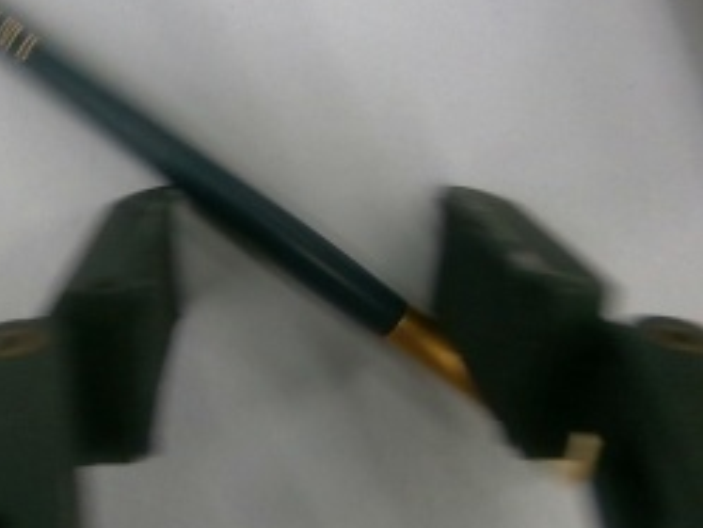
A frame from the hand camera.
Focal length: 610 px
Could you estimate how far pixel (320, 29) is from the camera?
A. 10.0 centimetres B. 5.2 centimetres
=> A. 10.0 centimetres
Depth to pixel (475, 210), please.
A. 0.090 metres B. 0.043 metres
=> A. 0.090 metres
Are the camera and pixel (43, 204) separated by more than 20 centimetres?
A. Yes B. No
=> B. No
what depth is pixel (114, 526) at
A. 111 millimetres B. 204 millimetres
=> A. 111 millimetres
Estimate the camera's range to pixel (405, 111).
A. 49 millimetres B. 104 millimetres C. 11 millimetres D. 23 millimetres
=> B. 104 millimetres
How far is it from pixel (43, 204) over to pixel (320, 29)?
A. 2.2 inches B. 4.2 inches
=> A. 2.2 inches
